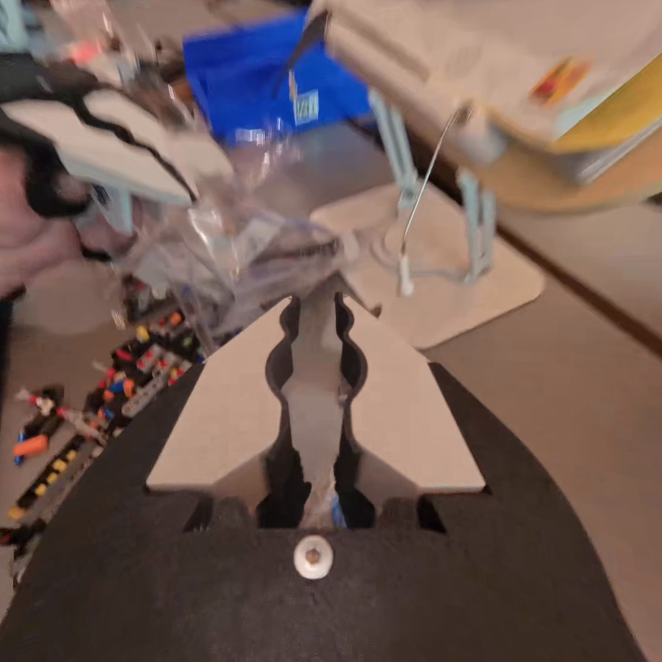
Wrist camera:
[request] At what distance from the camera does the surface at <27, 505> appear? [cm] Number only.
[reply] 20.0
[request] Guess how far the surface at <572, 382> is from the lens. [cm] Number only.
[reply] 26.6
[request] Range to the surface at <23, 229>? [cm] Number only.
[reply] 21.1
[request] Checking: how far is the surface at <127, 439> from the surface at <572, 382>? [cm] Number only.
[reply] 30.5
